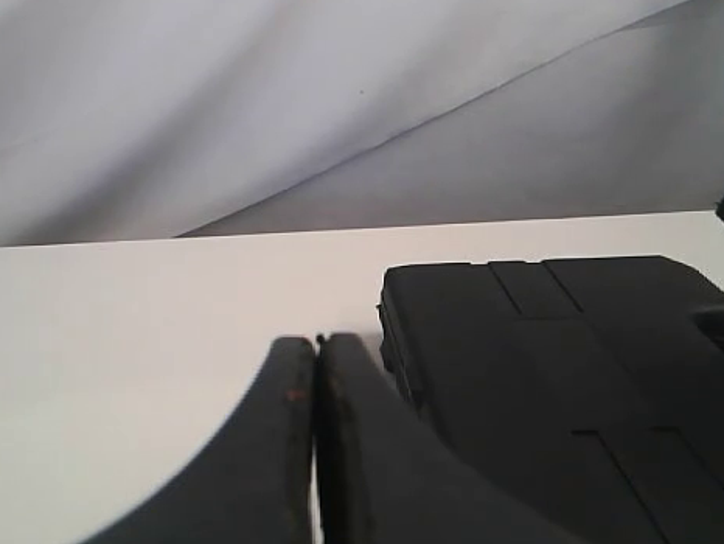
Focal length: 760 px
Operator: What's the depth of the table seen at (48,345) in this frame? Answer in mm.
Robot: Looks like 539 millimetres.
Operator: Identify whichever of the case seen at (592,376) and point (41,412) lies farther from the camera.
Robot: Probably point (41,412).
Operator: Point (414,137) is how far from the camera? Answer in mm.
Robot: 993 millimetres.
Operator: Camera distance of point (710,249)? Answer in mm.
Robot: 705 millimetres from the camera.
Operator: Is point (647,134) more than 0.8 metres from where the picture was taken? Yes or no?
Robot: yes
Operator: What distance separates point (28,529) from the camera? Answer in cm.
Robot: That's 39 centimetres.
